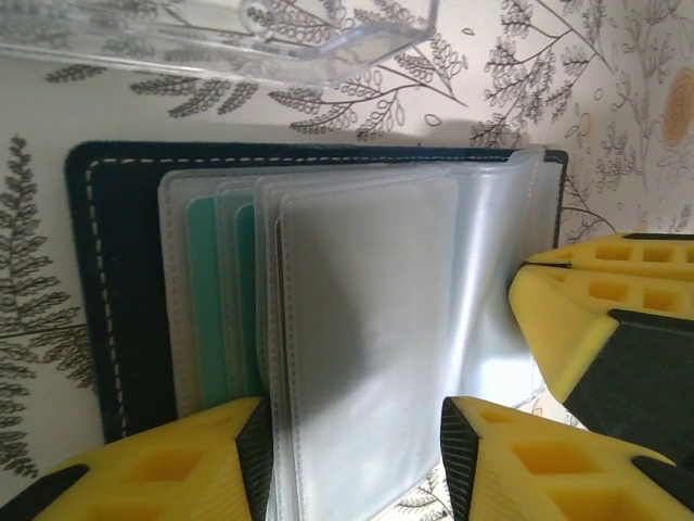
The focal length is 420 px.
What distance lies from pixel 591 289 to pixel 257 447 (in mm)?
104

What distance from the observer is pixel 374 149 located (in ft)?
0.353

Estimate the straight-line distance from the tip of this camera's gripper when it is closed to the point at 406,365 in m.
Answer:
0.030

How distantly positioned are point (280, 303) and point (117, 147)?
0.138ft

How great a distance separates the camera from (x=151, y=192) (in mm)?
78

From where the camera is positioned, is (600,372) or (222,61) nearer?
(222,61)

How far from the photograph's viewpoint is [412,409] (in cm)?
12.7

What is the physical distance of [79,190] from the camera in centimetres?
7.2

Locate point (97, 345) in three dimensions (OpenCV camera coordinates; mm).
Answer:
(-48, 16, 79)

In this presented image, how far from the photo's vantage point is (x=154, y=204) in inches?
3.11

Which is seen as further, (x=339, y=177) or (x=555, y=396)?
(x=555, y=396)

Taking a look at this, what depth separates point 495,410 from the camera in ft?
0.266

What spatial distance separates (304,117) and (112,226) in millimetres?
46

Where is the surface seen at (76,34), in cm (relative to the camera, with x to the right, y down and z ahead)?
(-4.5, -3.7, 6.8)

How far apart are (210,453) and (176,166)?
52 millimetres

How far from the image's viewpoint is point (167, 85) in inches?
3.06

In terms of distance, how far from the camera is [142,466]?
67 millimetres

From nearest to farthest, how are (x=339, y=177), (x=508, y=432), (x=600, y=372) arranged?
(x=508, y=432), (x=339, y=177), (x=600, y=372)

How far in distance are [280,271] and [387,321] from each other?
36 millimetres

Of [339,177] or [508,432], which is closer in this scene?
[508,432]

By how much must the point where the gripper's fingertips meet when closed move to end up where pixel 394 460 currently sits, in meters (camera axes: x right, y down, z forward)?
(0.011, 0.026, 0.033)

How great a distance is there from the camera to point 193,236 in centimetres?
8.0

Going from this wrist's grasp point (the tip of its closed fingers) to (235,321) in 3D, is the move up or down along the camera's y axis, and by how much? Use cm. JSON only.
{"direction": "up", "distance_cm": 2.2}

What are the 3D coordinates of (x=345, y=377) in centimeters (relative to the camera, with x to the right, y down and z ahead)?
(-0.1, 2.9, 10.5)

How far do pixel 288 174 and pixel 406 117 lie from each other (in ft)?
0.135

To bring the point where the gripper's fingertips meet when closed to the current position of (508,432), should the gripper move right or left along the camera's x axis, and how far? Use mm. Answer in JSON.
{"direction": "right", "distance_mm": 25}

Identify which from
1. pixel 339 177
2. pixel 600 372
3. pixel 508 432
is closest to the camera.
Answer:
pixel 508 432
